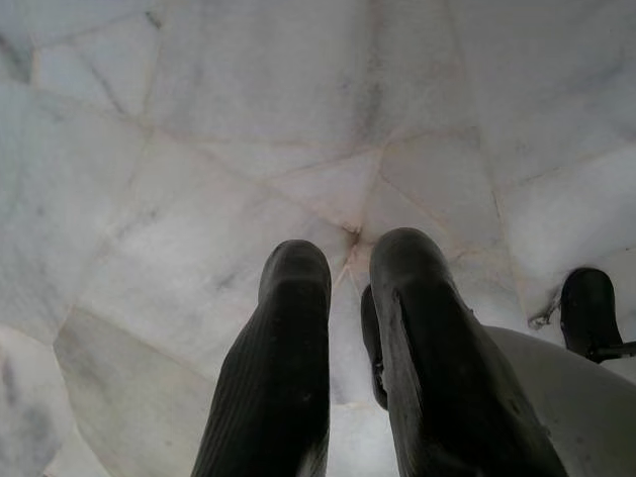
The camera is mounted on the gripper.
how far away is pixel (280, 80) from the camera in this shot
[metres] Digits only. 0.617
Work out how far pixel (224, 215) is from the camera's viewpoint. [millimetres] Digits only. 639
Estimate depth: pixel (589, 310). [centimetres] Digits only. 57.7
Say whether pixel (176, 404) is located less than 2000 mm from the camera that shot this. yep
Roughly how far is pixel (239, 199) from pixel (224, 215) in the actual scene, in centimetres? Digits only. 3.4
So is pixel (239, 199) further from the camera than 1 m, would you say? nope
